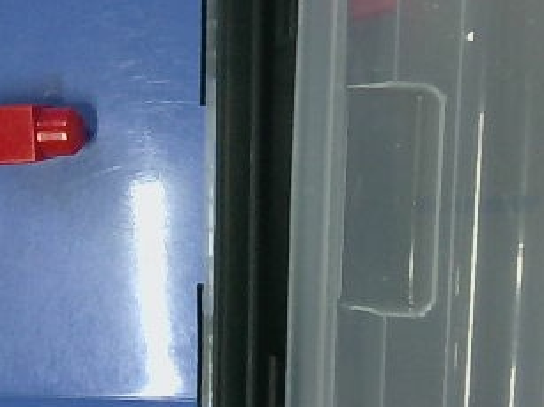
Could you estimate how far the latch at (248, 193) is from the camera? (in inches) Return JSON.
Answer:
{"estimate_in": 11.8}
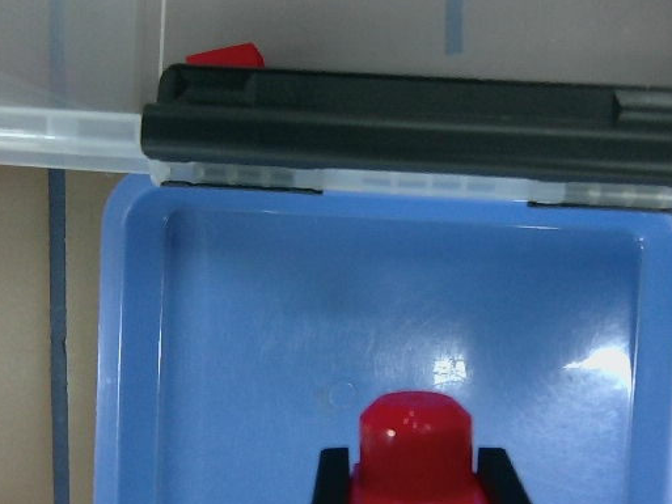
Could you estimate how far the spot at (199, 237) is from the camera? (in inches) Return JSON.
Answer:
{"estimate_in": 14.6}
